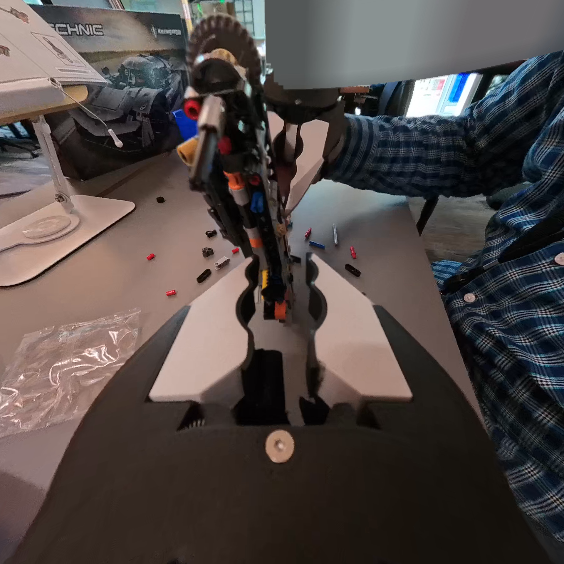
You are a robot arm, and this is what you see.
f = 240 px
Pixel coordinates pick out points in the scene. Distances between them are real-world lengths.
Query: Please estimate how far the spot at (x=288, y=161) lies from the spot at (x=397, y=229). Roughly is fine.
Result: around 0.21 meters
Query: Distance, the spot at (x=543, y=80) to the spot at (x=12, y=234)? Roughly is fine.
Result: around 0.72 meters
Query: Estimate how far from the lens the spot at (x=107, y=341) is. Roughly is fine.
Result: around 0.24 meters
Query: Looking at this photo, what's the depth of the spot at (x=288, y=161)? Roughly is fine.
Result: around 0.26 meters
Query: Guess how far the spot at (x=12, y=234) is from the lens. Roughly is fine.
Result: around 0.37 meters
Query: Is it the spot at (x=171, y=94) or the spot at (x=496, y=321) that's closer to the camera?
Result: the spot at (x=496, y=321)
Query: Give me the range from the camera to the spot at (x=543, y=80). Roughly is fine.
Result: around 0.26 meters
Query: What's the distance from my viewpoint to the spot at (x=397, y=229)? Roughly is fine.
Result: around 0.37 meters
